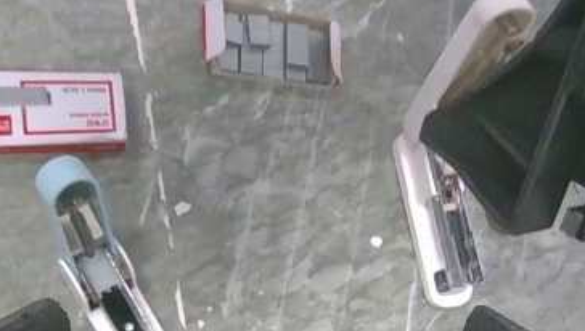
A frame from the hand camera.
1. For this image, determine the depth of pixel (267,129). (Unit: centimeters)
39.1
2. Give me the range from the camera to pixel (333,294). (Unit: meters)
0.378
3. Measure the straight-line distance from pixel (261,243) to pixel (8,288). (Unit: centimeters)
12.8
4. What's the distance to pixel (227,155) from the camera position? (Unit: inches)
14.9
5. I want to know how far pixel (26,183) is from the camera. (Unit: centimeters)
33.7
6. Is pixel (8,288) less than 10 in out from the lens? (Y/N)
N
